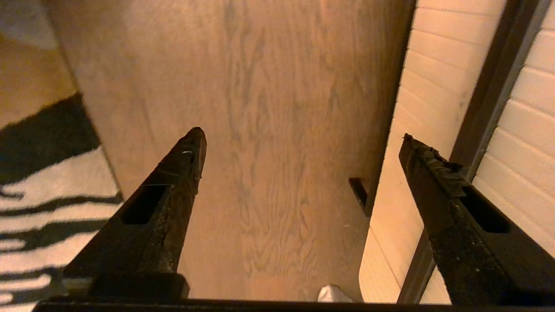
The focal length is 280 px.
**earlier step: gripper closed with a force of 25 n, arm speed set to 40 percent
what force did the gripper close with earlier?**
the gripper closed with a force of 25 n.

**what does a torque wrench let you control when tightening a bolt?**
how much torque is applied

**Range to the spot at <54, 274> (m)?**
0.588

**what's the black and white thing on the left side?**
looks like a striped rug

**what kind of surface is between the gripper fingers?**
a brown wood-grain surface

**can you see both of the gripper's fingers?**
yes, both are in view

**Work out how far the spot at <115, 105> is from the camera's viewpoint. Answer in m.**
0.436

